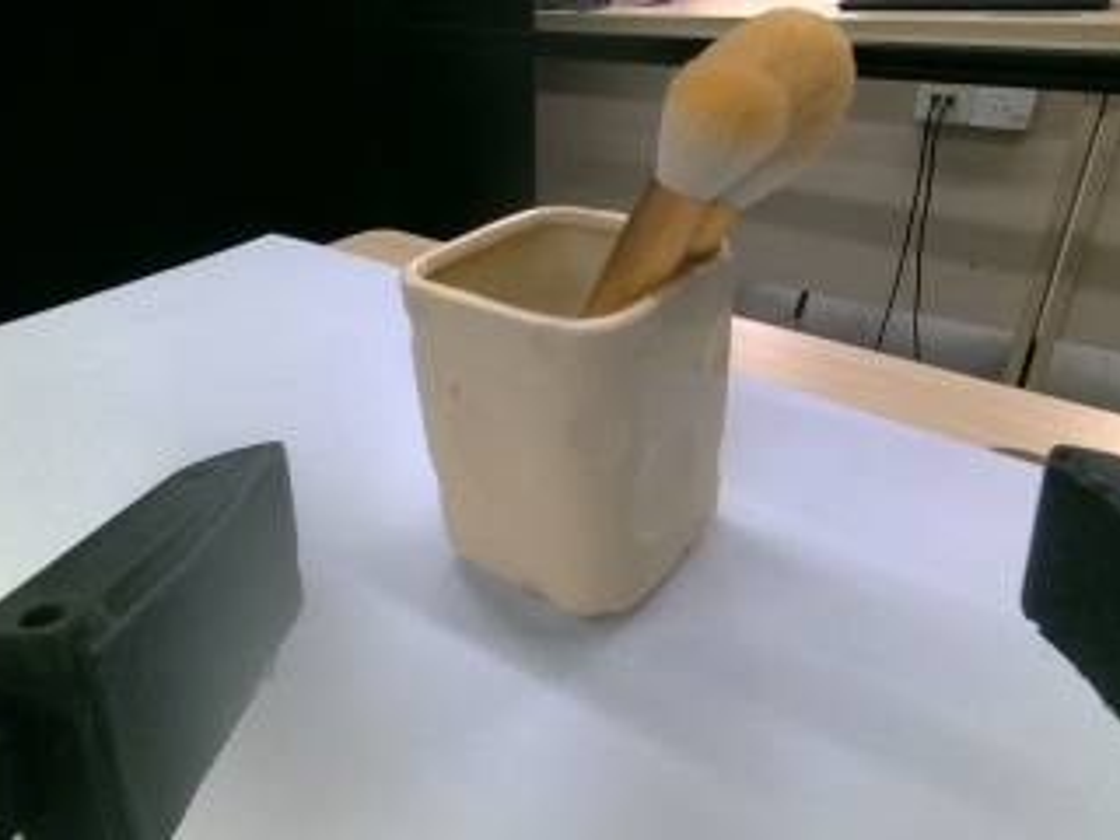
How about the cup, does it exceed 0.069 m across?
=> Yes
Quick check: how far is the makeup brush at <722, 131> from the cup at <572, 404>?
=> Approximately 0.077 m
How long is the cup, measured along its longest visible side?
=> Approximately 0.132 m
